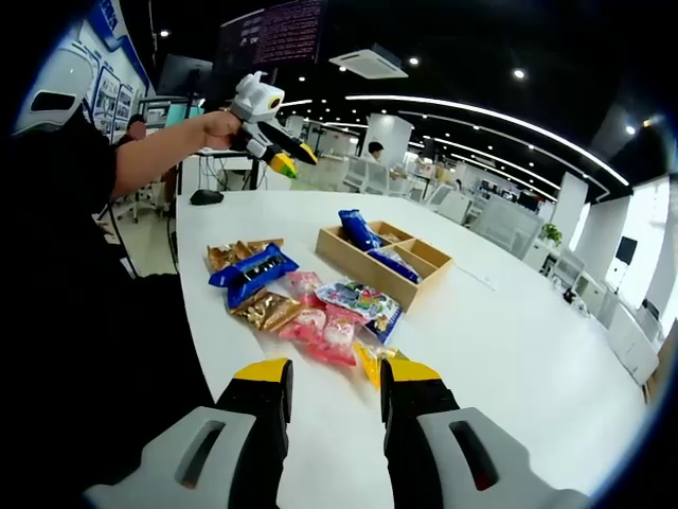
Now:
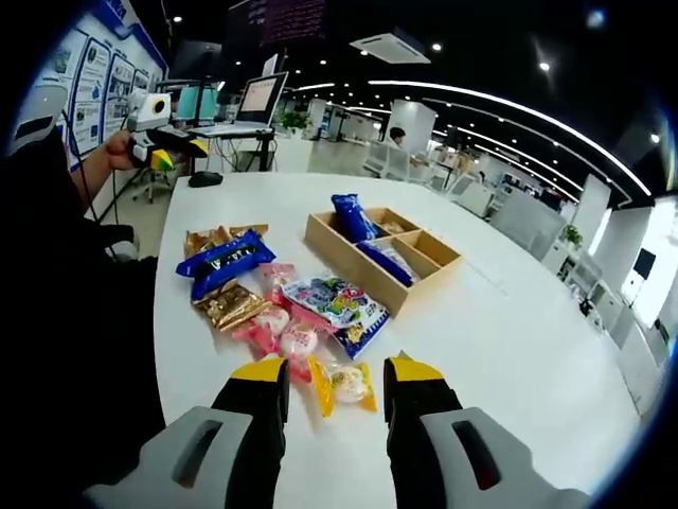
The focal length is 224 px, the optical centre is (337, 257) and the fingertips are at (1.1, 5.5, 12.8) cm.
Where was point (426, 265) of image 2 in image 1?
[425, 267]
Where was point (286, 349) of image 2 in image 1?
[331, 340]
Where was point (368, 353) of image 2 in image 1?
[394, 339]
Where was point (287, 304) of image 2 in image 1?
[321, 305]
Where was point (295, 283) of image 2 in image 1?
[323, 287]
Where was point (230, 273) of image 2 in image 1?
[262, 282]
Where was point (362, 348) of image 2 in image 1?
[389, 335]
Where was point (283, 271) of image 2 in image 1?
[310, 278]
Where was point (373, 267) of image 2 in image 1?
[385, 270]
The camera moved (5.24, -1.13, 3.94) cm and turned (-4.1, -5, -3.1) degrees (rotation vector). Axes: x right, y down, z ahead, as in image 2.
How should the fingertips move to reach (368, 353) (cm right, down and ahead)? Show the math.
In image 1: (394, 339)
Lens distortion: small
Without the rotation = (394, 339) rotated by (4.1, 5, 3.1) degrees = (410, 327)
Parallax in x = 410 - 368 = 42 px
Pixels from centre = 410 - 337 = 73 px
Depth = (focal length * move right - pixels from centre * move ahead) / parallax = (224 * 5.24 - 73 * 3.94) / 42 = (1173.76 - 287.62) / 42 = 886.14 / 42 = 21.1 cm
Right of the camera: about 3.2 cm
Down from the camera: about 9.7 cm
Offset = (right, down, depth) - fingertips = (3.2, 9.7, 21.1) - (1.1, 5.5, 12.8) = (2.1, 4.2, 8.3) cm
Between the fingers? no
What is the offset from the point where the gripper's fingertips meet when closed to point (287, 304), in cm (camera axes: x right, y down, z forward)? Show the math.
In image 1: (321, 305)
Lens distortion: small
Without the rotation = (321, 305) rotated by (4.1, 5, 3.1) degrees = (339, 288)
Parallax in x = 339 - 287 = 52 px
Pixels from centre = 339 - 337 = 2 px
Depth = (focal length * move right - pixels from centre * move ahead) / parallax = (224 * 5.24 - 2 * 3.94) / 52 = (1173.76 - 7.88) / 52 = 1165.88 / 52 = 22.4 cm
Right of the camera: about -5.1 cm
Down from the camera: about 4.9 cm
Offset = (right, down, depth) - fingertips = (-5.1, 4.9, 22.4) - (1.1, 5.5, 12.8) = (-6.2, -0.6, 9.6) cm
Between the fingers? no
